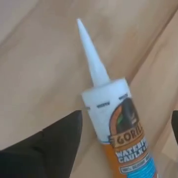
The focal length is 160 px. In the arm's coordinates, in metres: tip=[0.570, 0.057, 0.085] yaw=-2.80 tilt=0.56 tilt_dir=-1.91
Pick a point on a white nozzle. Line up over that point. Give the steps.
White nozzle: pixel (97, 68)
Where the gripper would land: (108, 113)
Gap right in the image: about -0.007 m
Gap up in the image: about 0.044 m
Image right, in the arm's axes = (cos(yaw), sin(yaw)) = (cos(-2.80), sin(-2.80)) = (-0.942, -0.335)
Image up, in the arm's axes = (-sin(yaw), cos(yaw)) = (0.335, -0.942)
Move = gap right * image right + gap up * image up = -0.007 * (-0.942, -0.335) + 0.044 * (0.335, -0.942) = (0.021, -0.039) m
Goal = tip + move = (0.570, 0.057) + (0.021, -0.039) = (0.591, 0.018) m
Length of the move = sqrt(0.021^2 + (-0.039)^2) = 0.044 m
Lined up before moving (within 0.02 m)? 0.044 >= 0.02, so no
